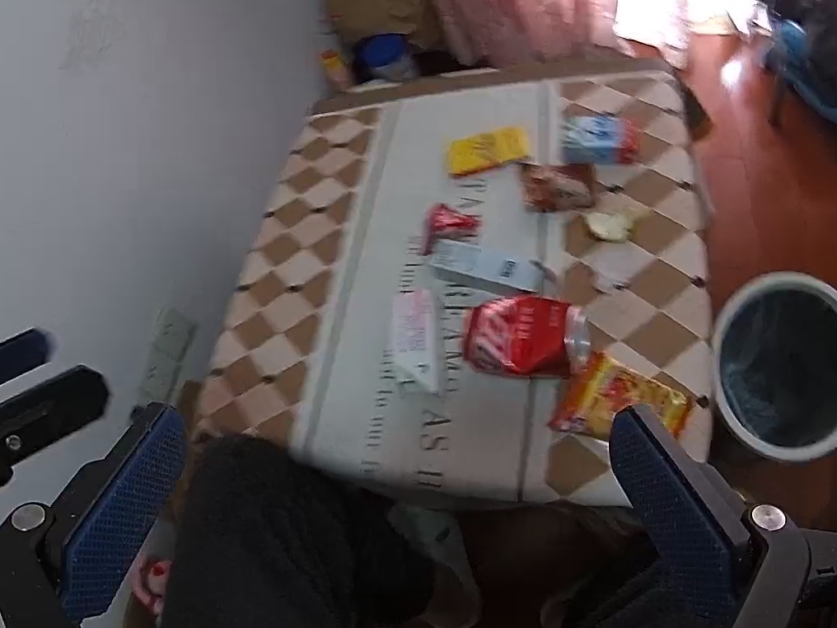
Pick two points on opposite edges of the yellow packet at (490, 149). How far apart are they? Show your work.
Physical span: about 10.7 cm
Opposite edges: (446, 160), (528, 141)
Span in the image = sqrt((528 - 446)^2 + (160 - 141)^2) = 84 px
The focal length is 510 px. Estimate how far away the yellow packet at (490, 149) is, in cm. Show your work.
Distance = focal length * physical span / span in the image = 510 * 10.7 / 84 = 65.0 cm
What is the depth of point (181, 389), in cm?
96.2
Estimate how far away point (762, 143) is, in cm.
94.9
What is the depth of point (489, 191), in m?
0.606
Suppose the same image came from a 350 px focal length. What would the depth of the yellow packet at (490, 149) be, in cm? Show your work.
Distance = focal length * physical span / span in the image = 350 * 10.7 / 84 = 44.6 cm
